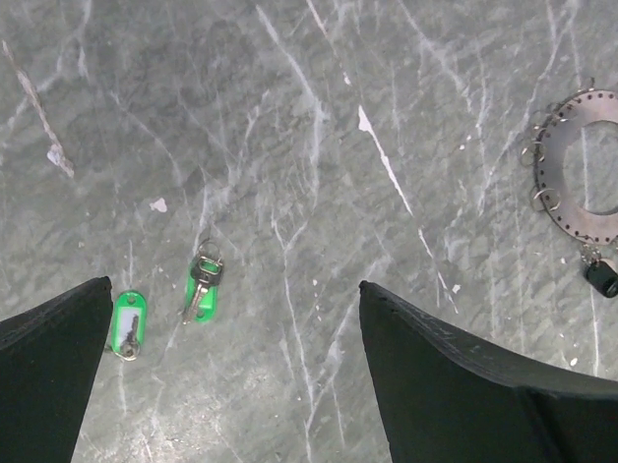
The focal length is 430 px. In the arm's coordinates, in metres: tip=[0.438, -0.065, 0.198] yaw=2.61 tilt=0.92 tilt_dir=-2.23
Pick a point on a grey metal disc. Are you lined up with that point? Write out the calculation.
Grey metal disc: pixel (598, 105)
Where the gripper would land, going straight down: (205, 267)
Error right in the image ≈ 0.357 m
Error up in the image ≈ 0.148 m
Image right, in the arm's axes = (cos(yaw), sin(yaw)) = (cos(2.61), sin(2.61)) = (-0.862, 0.507)
Image up, in the arm's axes = (-sin(yaw), cos(yaw)) = (-0.507, -0.862)
Move = error right · image right + error up · image up = 0.357 · (-0.862, 0.507) + 0.148 · (-0.507, -0.862) = (-0.383, 0.053) m
Target = tip + move = (0.438, -0.065) + (-0.383, 0.053) = (0.055, -0.012) m
Distance to move = √((-0.383)² + 0.053²) = 0.387 m
Lined up (within 0.02 m)? 0.387 ≥ 0.02, so no
